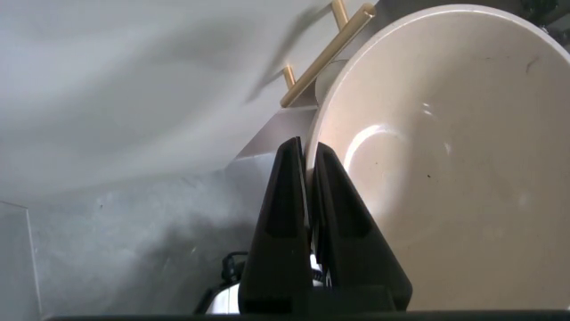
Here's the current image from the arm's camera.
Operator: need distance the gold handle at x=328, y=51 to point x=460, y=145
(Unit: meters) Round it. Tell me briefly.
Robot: About 0.11 m.
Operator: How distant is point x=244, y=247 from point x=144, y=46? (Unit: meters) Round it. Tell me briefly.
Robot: 0.68 m or so.
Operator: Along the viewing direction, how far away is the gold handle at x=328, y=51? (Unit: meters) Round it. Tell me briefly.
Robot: I'd say 0.22 m.
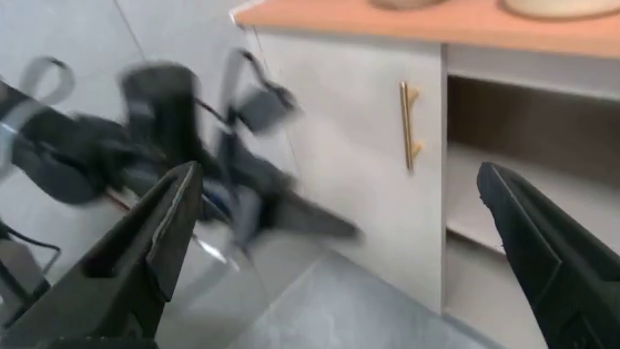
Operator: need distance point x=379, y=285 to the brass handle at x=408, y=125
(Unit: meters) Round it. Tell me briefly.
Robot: About 0.64 m.
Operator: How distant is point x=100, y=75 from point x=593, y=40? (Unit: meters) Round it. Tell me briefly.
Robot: 0.68 m or so.
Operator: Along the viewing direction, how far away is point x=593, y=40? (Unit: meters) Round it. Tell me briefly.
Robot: I'd say 0.32 m.
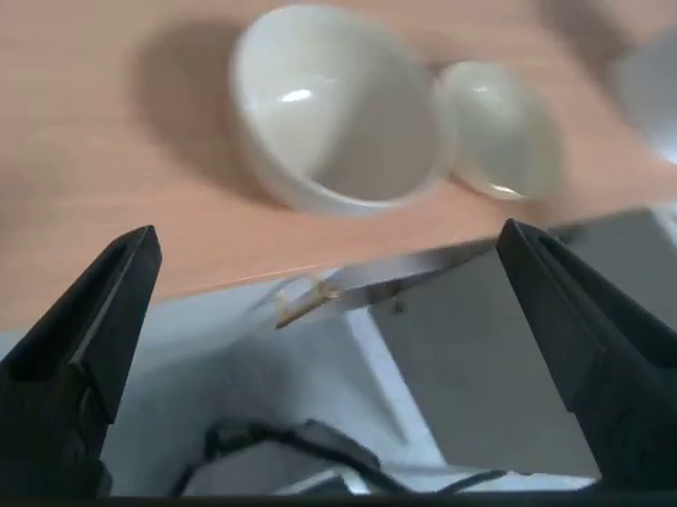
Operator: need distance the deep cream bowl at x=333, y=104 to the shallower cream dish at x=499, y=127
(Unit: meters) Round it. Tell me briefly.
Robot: About 0.18 m.
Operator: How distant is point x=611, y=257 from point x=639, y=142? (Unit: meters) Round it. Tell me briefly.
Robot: 0.14 m or so.
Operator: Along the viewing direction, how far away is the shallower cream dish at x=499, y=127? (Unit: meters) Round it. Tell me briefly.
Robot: I'd say 0.43 m.
